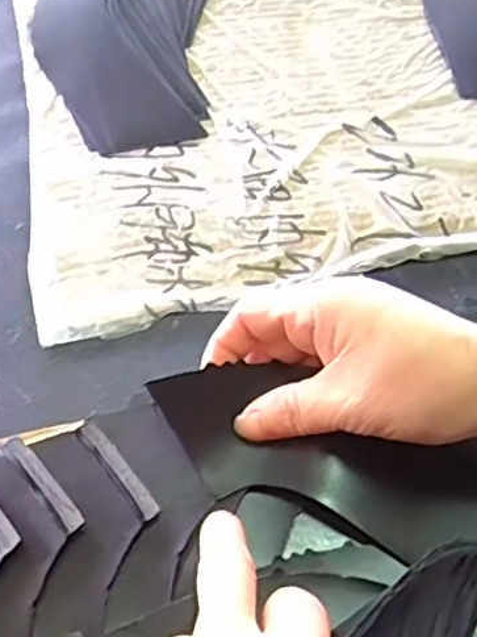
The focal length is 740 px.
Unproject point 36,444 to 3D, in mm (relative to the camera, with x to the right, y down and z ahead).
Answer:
(-78, 49, 292)

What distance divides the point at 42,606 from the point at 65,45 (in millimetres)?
314

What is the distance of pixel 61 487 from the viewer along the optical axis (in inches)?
10.91

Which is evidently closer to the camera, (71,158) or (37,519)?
(37,519)

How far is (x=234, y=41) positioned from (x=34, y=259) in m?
0.190

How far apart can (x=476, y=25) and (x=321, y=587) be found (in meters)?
0.364

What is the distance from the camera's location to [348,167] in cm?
39.9

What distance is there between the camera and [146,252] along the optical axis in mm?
363

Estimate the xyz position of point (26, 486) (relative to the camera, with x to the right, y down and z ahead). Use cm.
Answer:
(-7.8, 6.2, 27.8)

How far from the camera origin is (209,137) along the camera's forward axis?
407mm

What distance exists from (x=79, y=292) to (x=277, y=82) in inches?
7.10

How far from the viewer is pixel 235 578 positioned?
0.709 ft

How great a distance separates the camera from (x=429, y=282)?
0.368 m

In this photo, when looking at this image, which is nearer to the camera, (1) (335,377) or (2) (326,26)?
(1) (335,377)

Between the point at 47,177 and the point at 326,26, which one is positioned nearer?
the point at 47,177

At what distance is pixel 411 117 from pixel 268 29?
10.7 centimetres

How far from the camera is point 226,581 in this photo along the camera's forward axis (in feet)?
0.710

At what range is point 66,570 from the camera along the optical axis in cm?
26.1

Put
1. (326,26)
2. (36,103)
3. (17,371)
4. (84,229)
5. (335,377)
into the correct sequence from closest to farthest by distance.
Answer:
(335,377) → (17,371) → (84,229) → (36,103) → (326,26)

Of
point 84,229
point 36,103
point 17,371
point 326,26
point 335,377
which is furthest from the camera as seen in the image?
point 326,26

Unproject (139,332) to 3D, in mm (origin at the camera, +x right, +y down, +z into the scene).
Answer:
(-45, 6, 341)

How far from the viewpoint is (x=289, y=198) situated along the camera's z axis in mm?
384

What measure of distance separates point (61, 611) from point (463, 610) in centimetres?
13.4
